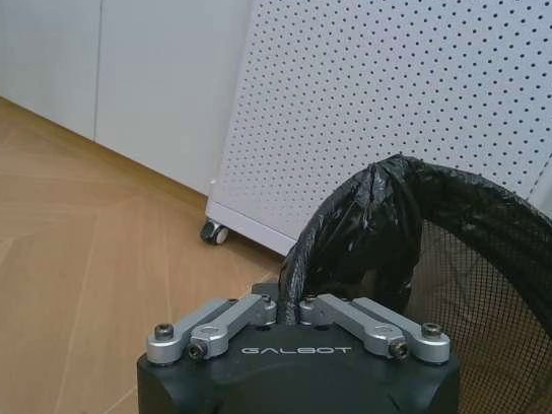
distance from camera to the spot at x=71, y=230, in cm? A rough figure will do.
82 cm.
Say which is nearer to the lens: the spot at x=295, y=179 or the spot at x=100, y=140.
The spot at x=295, y=179.
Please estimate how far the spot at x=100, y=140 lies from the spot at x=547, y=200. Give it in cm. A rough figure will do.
100 cm.
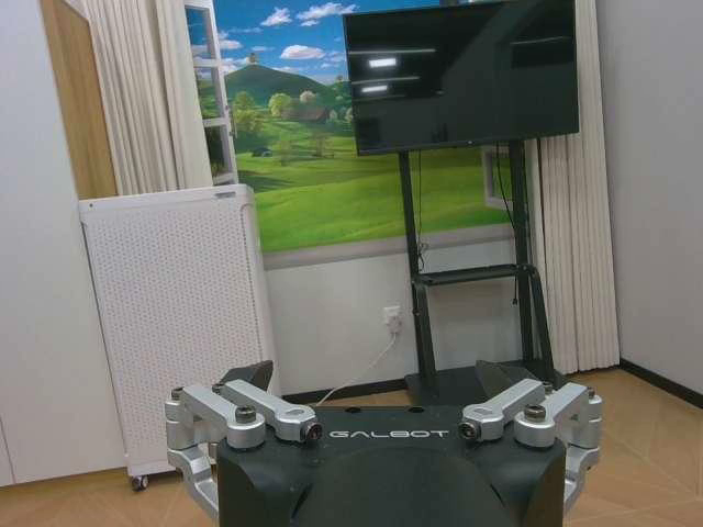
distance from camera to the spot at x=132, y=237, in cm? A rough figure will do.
149 cm.
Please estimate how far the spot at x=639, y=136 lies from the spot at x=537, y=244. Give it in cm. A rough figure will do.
62 cm.
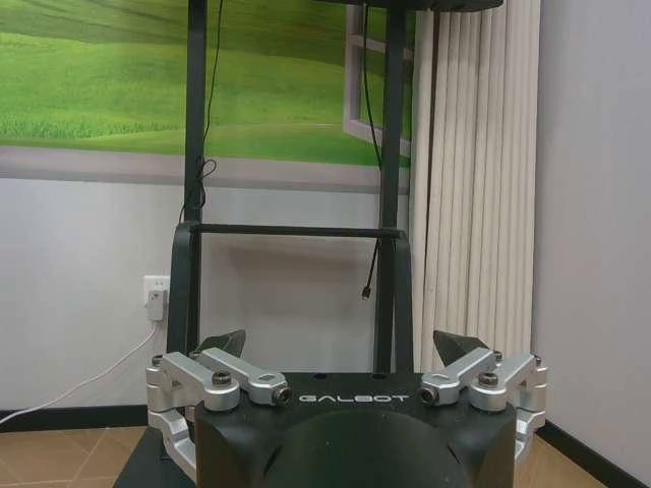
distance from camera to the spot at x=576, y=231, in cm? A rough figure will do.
105 cm.
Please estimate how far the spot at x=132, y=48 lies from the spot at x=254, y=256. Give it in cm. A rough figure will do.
67 cm.
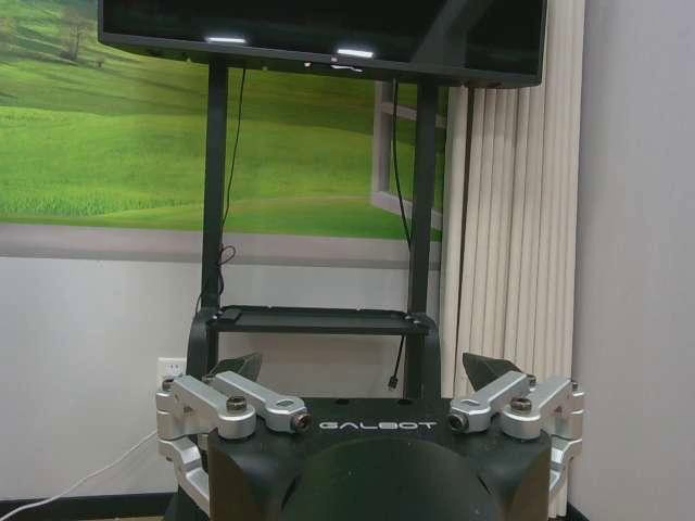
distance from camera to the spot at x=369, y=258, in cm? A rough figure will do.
122 cm.
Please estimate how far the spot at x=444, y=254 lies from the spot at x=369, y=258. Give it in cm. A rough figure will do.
21 cm.
